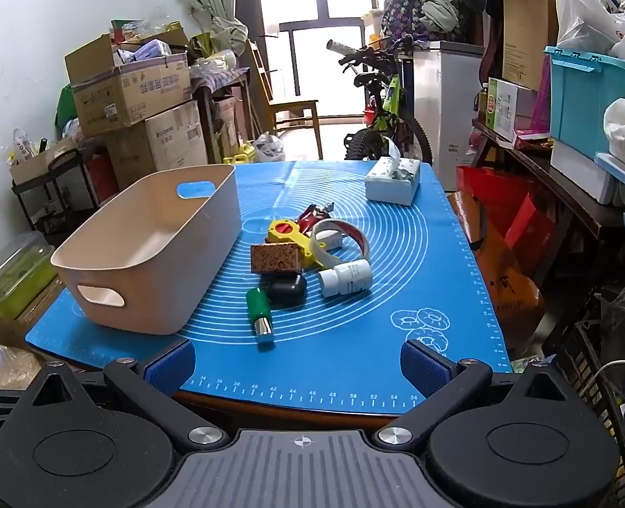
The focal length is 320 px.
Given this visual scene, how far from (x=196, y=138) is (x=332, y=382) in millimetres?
1333

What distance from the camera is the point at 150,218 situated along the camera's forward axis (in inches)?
21.55

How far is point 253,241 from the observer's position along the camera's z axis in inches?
20.59

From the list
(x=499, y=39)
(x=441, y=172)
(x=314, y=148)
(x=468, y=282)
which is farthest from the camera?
(x=314, y=148)

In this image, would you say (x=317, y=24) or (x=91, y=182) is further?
(x=317, y=24)

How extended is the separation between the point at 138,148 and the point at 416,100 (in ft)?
5.536

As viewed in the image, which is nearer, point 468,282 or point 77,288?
point 77,288

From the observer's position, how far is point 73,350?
1.105 feet

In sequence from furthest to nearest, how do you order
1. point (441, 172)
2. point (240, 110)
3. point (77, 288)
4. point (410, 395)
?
point (240, 110) > point (441, 172) > point (77, 288) > point (410, 395)

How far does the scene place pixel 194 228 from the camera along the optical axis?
1.183ft

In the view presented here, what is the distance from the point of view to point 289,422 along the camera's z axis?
10.81 inches

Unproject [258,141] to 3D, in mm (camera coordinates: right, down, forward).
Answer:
(-358, -756, 2033)

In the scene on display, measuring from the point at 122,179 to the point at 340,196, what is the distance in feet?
3.273

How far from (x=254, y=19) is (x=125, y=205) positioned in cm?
222.0

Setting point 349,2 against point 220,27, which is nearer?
point 220,27

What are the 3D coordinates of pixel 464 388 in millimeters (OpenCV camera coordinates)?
(40, 35, 72)

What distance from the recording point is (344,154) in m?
2.262

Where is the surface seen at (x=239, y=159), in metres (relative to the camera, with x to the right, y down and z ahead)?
(-0.409, -0.539, 1.734)

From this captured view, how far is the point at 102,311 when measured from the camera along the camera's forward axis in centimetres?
34.1

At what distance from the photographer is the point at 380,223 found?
0.539 m

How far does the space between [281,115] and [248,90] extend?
0.628 m

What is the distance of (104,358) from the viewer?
1.078 feet

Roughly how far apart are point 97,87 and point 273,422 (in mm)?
1172
